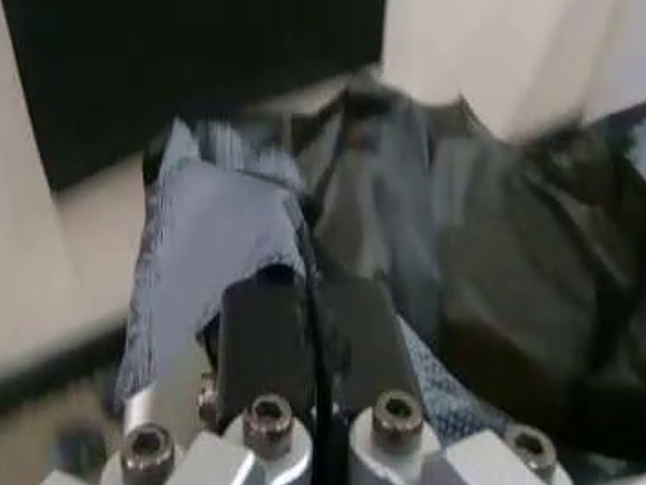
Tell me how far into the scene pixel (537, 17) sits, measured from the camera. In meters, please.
About 0.734 m
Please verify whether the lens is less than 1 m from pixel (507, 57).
Yes
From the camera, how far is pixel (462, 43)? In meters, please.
About 0.682 m
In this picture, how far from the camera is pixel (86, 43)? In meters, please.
About 0.401 m
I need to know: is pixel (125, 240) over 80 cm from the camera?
No
